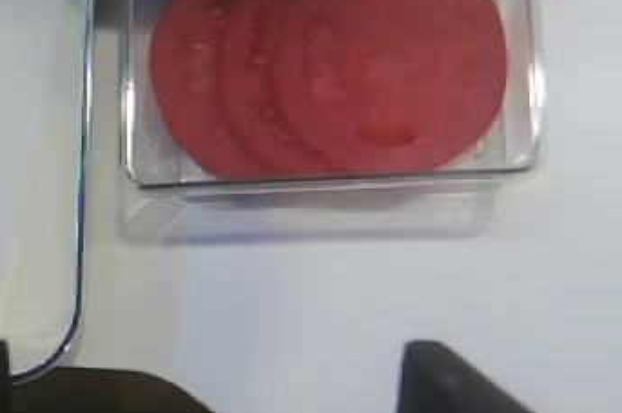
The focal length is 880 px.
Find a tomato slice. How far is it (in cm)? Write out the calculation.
Position in the image: (388, 57)
Endpoints: (269, 57), (506, 57)
Span in pixels = 506 − 269 = 237 px
Real span ≈ 8.0 cm
Depth = focal length × real span ÷ span in pixels = 880 × 8.0 ÷ 237 = 29.7 cm
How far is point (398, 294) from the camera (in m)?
0.315
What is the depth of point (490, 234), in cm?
30.9
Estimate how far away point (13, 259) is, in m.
0.349
